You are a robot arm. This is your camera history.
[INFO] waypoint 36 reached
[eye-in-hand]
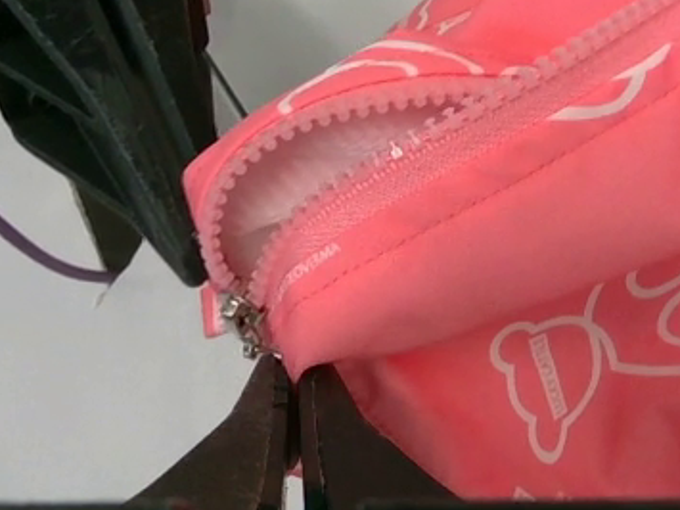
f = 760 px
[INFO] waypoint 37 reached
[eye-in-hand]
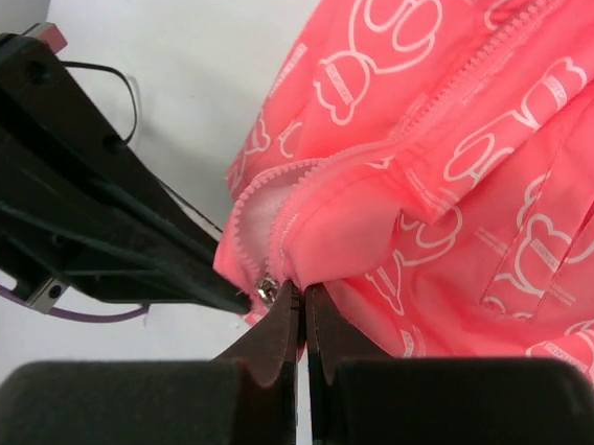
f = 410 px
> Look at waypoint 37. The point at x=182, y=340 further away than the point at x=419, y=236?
Yes
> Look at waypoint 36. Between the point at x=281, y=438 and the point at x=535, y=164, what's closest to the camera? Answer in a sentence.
The closer one is the point at x=281, y=438.
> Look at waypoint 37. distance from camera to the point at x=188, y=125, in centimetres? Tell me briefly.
38.4 cm.
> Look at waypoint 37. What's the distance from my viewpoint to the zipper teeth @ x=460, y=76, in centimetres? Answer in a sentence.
That's 19.7 cm.
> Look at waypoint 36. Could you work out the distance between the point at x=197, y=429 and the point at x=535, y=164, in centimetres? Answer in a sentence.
My estimate is 26.2 cm.
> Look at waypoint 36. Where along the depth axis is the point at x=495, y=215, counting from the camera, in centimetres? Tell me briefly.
Around 13.8 cm.
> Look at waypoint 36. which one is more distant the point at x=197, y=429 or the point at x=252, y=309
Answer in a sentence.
It's the point at x=197, y=429.
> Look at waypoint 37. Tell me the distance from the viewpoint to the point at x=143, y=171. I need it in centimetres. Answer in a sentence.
The depth is 17.0 cm.
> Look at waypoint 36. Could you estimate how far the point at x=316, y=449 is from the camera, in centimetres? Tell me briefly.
Approximately 9.5 cm.
